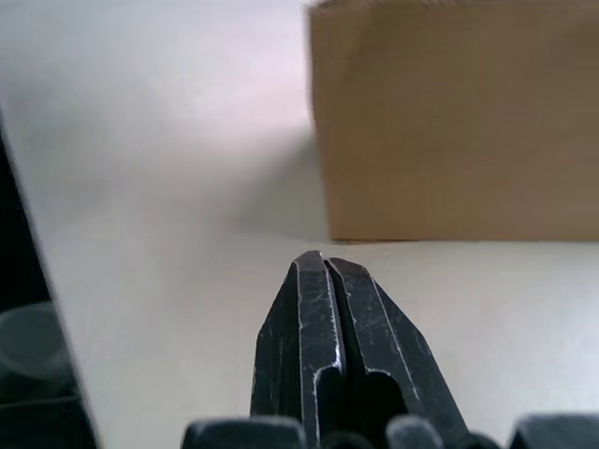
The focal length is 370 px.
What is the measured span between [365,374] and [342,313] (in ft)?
0.043

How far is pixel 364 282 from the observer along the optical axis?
0.245 ft

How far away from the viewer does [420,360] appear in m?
0.060

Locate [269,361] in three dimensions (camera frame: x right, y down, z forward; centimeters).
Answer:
(-0.4, 2.2, 6.1)

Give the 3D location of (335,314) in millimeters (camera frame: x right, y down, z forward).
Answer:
(7, 16, 67)

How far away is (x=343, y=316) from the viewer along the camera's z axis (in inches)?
2.64

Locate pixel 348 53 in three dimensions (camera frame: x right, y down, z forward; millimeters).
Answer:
(16, -50, 106)

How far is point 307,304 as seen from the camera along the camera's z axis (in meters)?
0.068

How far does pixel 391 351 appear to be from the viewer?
0.060m

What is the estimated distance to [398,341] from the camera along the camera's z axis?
0.204 ft

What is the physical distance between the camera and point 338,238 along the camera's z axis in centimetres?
17.1

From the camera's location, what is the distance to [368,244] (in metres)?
0.168

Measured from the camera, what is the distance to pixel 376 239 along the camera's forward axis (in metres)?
0.168
